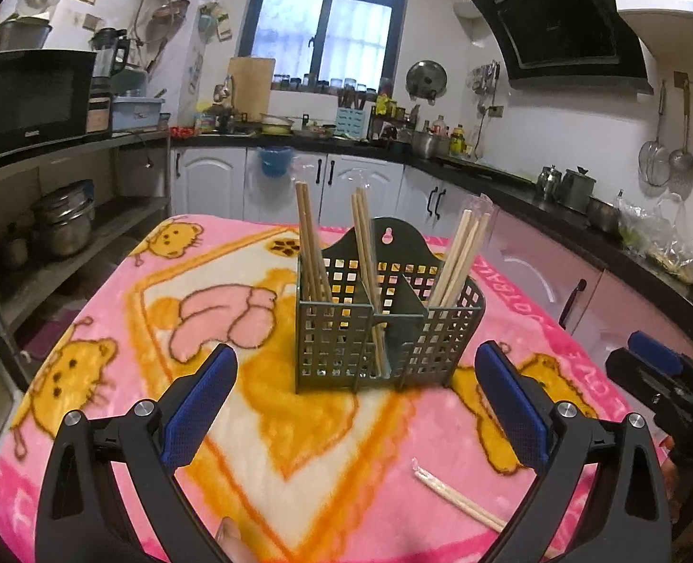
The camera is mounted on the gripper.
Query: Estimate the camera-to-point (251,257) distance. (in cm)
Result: Approximately 52.0 cm.
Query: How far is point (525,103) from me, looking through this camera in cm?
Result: Approximately 114.8 cm.
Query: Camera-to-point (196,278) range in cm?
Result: Approximately 42.8 cm.
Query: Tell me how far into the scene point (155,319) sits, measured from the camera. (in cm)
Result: Approximately 32.5 cm.
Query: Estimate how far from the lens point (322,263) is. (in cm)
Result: Approximately 27.6 cm.
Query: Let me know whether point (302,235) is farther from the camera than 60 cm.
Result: No.
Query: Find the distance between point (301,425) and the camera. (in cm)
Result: Approximately 24.3 cm.
